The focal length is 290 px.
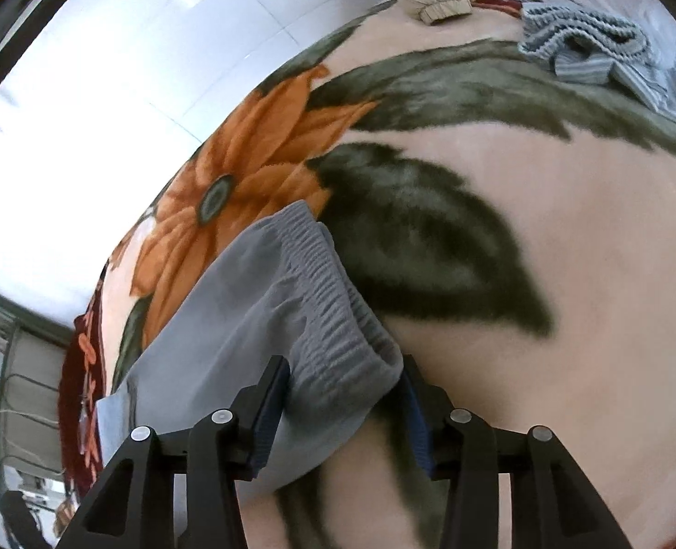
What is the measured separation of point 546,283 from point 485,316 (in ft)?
0.10

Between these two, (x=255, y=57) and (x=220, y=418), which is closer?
(x=220, y=418)

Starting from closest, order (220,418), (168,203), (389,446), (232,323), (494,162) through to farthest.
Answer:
(220,418)
(389,446)
(494,162)
(232,323)
(168,203)

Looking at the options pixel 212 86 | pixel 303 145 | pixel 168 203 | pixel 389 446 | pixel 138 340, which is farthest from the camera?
pixel 212 86

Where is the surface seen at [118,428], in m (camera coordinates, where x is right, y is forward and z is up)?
(-0.289, 0.246, -0.194)

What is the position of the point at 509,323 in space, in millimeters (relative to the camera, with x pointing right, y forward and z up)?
(66, 94, -18)

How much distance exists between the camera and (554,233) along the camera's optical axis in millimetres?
97

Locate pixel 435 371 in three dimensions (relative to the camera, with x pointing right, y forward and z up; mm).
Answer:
(39, 104, -39)

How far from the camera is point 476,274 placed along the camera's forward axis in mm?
112

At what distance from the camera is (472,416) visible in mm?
70

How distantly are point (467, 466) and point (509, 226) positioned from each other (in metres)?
0.10

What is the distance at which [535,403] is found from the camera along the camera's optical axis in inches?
3.05

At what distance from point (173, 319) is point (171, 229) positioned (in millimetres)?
251

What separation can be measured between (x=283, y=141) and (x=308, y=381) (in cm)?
30.7

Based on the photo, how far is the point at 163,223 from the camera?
1.408 ft

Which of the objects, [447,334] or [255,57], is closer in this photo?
[447,334]

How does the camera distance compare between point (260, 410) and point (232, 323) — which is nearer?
point (260, 410)

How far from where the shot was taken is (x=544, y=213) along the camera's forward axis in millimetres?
104

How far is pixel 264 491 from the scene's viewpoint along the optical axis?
4.55 inches

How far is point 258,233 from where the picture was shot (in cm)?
17.6

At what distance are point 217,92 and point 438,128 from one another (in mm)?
573

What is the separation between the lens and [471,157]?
0.464 ft

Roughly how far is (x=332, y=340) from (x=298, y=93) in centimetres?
37.2
